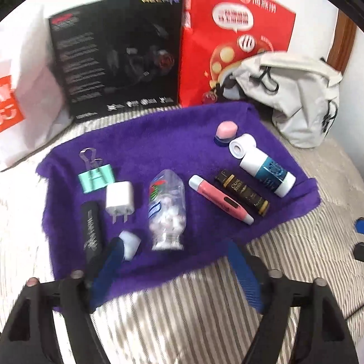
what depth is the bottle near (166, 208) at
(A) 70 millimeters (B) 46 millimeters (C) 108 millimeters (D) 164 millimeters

(D)

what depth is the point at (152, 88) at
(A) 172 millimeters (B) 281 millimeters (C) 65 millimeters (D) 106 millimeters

(B)

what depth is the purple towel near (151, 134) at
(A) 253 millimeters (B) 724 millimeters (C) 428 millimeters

(A)

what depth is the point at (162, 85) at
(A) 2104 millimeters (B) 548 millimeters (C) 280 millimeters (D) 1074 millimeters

(C)

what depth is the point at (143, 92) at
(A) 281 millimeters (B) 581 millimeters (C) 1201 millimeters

(A)

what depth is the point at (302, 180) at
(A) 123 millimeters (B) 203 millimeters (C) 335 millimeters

(B)

